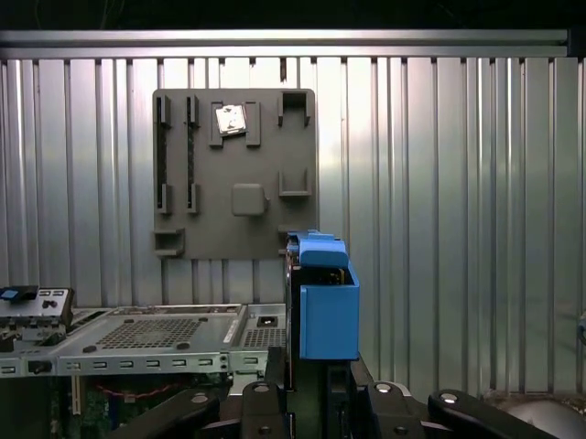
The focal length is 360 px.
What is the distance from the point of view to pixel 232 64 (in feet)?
1.520

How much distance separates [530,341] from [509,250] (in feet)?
0.420

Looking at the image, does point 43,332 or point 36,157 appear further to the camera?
point 36,157

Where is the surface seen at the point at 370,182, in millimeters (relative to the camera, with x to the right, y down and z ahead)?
(100, -55, 472)

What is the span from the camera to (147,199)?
18.21 inches

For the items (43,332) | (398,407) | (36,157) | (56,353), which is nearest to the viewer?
(398,407)

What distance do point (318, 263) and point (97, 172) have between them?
43.0cm

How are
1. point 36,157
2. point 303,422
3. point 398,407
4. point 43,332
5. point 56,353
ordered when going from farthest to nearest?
point 36,157 > point 43,332 > point 56,353 > point 303,422 > point 398,407

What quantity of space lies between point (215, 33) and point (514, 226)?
466 mm

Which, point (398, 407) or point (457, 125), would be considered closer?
point (398, 407)

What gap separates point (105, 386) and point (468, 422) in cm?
47.6

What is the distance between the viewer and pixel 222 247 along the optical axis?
462 mm

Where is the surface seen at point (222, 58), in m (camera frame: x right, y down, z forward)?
(-0.091, -0.215, 0.465)

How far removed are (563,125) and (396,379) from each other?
407 millimetres

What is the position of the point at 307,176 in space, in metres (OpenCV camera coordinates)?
(0.017, -0.058, 0.445)

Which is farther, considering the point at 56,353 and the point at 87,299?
the point at 87,299

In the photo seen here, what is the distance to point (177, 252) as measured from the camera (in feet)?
1.418

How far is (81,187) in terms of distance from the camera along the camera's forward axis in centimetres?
45.9

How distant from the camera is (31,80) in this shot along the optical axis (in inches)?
17.79

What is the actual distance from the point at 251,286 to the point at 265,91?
0.251 m

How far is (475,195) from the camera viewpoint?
47.6 cm

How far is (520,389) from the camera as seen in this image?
0.485m

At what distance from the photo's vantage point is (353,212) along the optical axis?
18.57 inches
